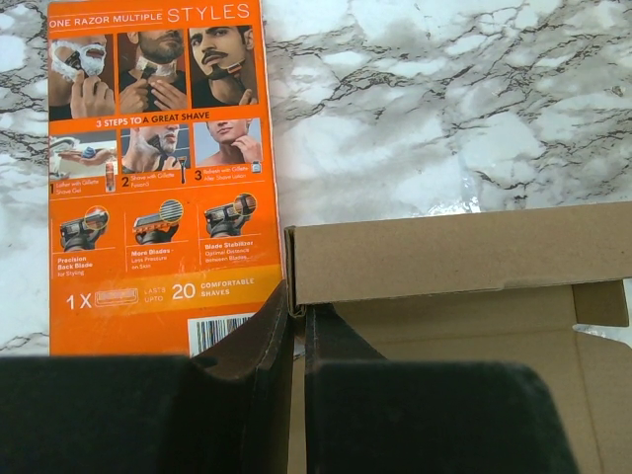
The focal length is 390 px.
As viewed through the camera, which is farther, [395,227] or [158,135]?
[158,135]

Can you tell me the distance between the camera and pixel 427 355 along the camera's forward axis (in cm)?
17.7

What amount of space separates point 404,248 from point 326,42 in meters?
0.150

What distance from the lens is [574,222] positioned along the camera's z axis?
0.107 m

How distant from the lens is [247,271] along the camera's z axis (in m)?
0.165

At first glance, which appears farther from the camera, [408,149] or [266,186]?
[408,149]

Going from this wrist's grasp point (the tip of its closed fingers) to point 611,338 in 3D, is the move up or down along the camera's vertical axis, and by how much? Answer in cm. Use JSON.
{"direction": "down", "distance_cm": 2.6}

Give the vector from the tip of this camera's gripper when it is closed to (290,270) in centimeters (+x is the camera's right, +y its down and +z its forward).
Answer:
(-0.1, -1.1, -4.0)

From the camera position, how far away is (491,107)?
20.5 centimetres

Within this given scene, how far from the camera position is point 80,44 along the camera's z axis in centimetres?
17.5

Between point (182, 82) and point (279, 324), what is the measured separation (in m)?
0.131

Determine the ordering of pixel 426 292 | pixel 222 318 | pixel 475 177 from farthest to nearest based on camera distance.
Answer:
pixel 475 177 → pixel 222 318 → pixel 426 292

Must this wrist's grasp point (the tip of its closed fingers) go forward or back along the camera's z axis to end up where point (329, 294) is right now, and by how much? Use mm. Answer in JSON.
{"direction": "back", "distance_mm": 45}

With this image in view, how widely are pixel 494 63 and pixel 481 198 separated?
0.077 meters

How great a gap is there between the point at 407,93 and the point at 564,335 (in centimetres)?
14.2

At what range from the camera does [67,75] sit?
0.173m

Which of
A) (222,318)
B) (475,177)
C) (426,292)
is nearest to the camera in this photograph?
(426,292)

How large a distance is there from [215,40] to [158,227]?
90mm

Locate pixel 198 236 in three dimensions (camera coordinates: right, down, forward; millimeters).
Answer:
(-51, -2, 166)

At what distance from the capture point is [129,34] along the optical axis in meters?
0.177

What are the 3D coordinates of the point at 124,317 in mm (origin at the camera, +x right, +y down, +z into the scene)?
(-81, 32, 160)

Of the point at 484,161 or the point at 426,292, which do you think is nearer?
the point at 426,292

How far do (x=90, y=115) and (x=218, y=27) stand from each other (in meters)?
0.071

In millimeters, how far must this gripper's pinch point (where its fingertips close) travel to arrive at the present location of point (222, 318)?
38

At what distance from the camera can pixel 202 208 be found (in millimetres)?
167

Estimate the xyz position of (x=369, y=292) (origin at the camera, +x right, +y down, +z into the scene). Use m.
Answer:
(0.014, 0.014, 0.103)

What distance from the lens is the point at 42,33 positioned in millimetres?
203
